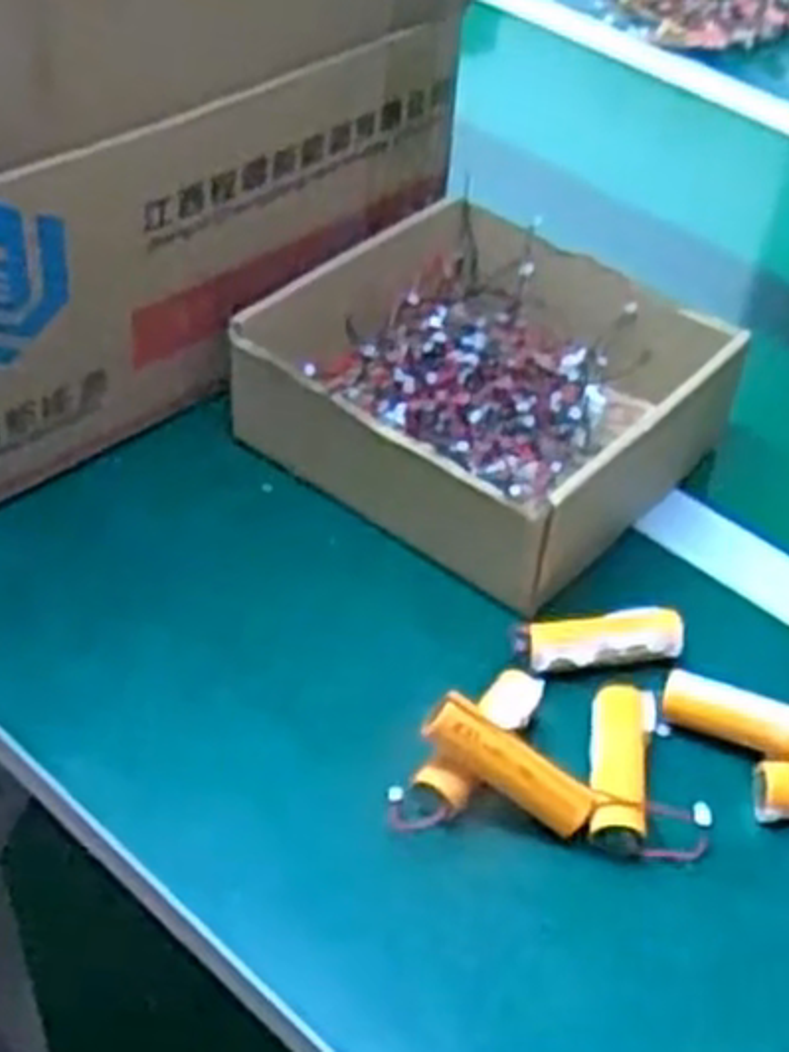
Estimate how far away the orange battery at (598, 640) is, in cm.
60.2
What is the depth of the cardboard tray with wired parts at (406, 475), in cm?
70.5
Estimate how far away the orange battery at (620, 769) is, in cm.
55.3
